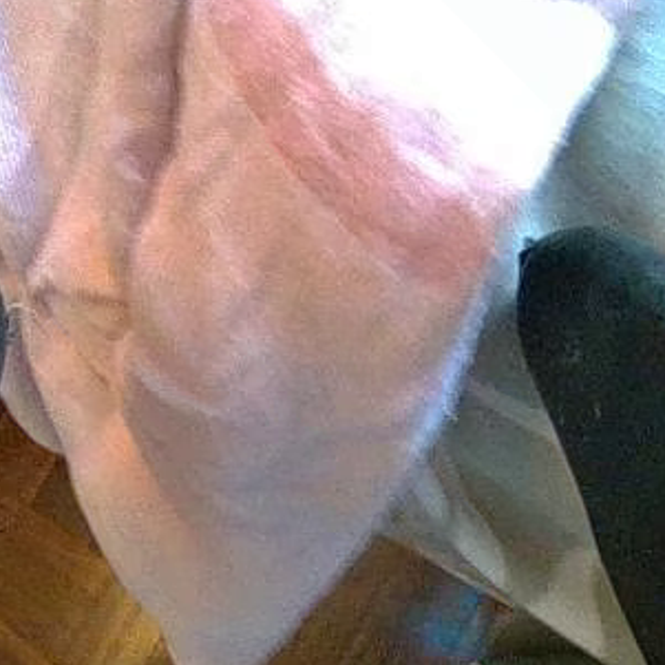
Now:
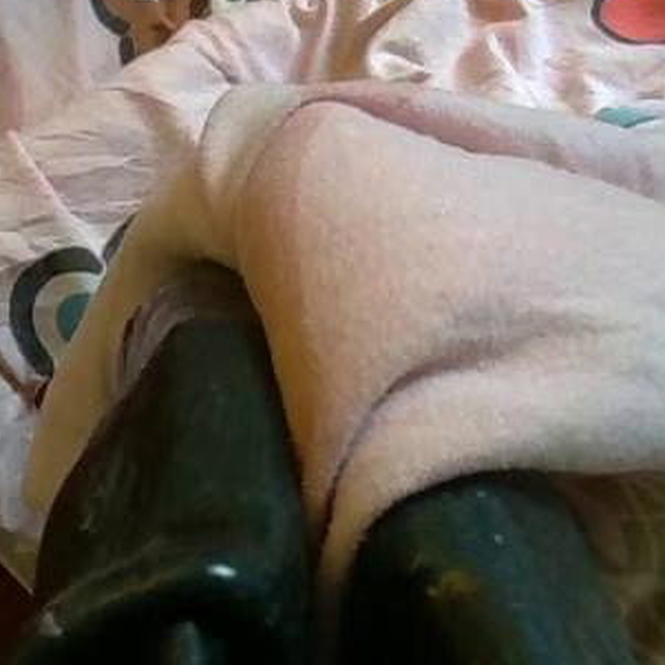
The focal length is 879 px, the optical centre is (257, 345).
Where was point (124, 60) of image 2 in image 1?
out of view
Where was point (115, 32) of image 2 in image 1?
out of view
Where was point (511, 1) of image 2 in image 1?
out of view
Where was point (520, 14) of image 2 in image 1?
out of view
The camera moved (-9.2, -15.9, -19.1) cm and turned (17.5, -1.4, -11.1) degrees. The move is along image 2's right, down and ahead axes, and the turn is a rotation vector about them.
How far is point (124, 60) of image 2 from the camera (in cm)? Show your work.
Match in image 1: out of view, so can't triangulate
Depth by eye ≈ 50.2 cm
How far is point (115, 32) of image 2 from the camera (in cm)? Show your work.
Match in image 1: out of view, so can't triangulate
Depth by eye ≈ 50.6 cm
